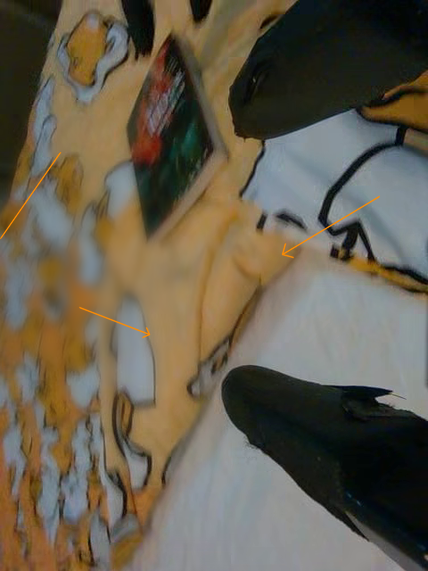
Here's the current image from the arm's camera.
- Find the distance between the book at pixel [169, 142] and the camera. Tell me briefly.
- The book at pixel [169, 142] sits 37.9cm from the camera.
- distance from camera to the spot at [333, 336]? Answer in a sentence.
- The distance from the camera to the spot at [333, 336] comes out to 28.7cm.
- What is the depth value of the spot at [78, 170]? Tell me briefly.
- The depth at the spot at [78, 170] is 59.9cm.
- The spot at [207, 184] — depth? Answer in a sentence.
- The estimated depth of the spot at [207, 184] from the camera is 33.8cm.
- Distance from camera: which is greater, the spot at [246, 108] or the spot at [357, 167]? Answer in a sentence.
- Seen from the camera, of the spot at [246, 108] and the spot at [357, 167] the further one is the spot at [357, 167].
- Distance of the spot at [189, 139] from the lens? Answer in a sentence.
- The z-distance from the camera to the spot at [189, 139] is 34.8cm.
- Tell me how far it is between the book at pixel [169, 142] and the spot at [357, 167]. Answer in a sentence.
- Measured point to point, the book at pixel [169, 142] and the spot at [357, 167] are 21.2cm apart.
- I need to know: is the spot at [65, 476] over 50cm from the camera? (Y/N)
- Y
